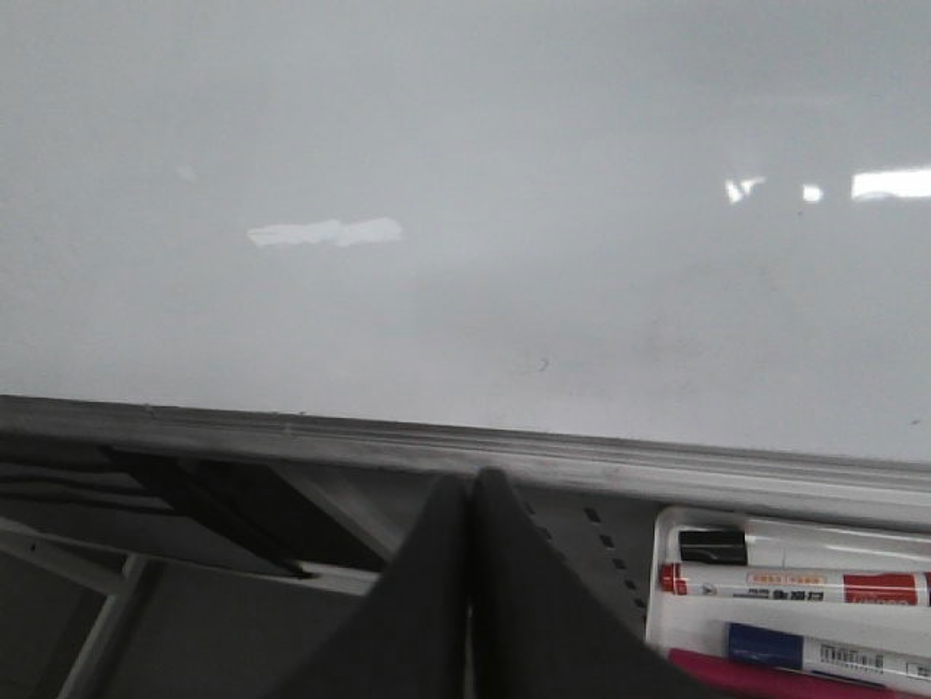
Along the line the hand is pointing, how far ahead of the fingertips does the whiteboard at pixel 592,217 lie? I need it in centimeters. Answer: 11.5cm.
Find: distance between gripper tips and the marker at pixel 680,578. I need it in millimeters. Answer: 264mm.
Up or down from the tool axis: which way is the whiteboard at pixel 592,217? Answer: Up.
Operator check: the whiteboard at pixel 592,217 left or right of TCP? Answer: Right.
